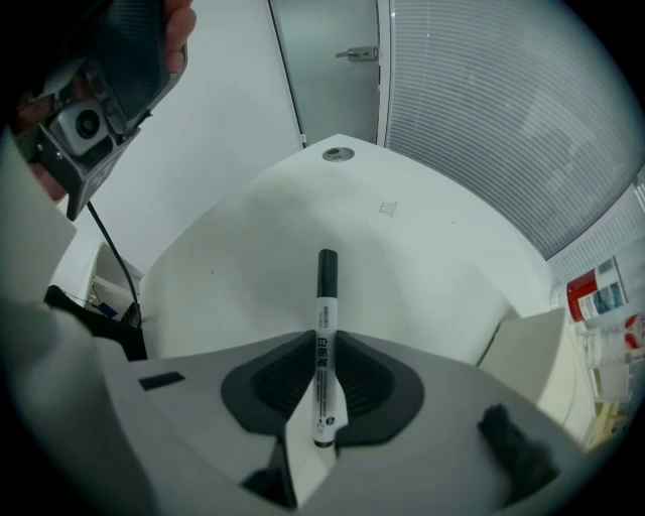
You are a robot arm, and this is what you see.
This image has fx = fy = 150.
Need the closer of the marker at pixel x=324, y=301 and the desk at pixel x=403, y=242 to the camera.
the marker
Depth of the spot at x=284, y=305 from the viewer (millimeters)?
163 mm
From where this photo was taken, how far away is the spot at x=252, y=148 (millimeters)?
1133 mm
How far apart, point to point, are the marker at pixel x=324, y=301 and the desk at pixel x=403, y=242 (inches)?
5.2 in
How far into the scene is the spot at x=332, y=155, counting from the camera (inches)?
11.5 in
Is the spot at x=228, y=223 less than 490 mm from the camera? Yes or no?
yes
